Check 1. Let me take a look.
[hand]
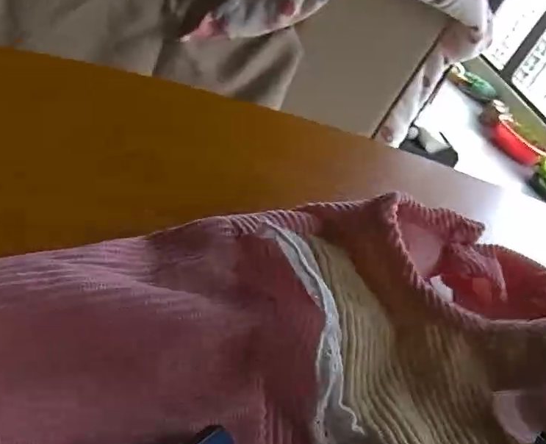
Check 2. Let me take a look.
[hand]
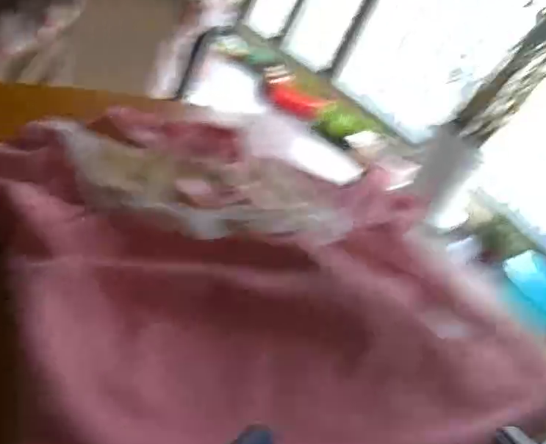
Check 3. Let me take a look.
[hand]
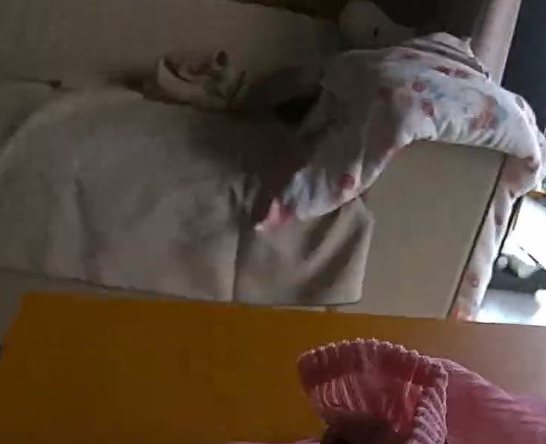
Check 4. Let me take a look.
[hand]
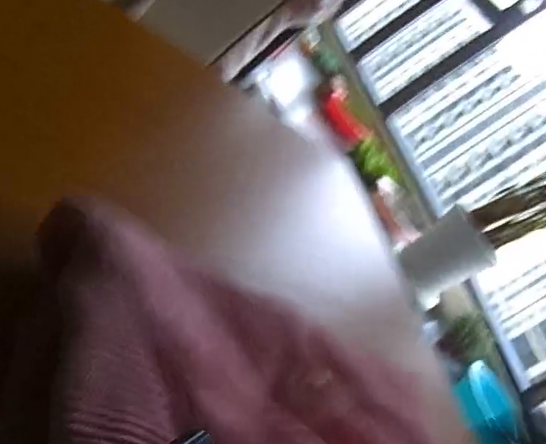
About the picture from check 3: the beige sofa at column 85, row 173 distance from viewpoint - 0.858 m.
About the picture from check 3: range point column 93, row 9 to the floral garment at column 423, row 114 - 0.981 m.
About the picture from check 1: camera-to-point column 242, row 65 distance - 0.829 m.
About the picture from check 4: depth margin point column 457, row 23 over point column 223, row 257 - 2.864 m.
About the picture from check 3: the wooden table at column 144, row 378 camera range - 0.285 m.
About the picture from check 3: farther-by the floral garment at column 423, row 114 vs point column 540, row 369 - 0.418 m.
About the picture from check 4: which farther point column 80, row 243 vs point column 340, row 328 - Point column 340, row 328.
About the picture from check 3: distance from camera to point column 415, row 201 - 0.868 m.
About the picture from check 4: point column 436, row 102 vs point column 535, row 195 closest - Point column 535, row 195.
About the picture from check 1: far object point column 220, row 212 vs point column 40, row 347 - Point column 220, row 212.
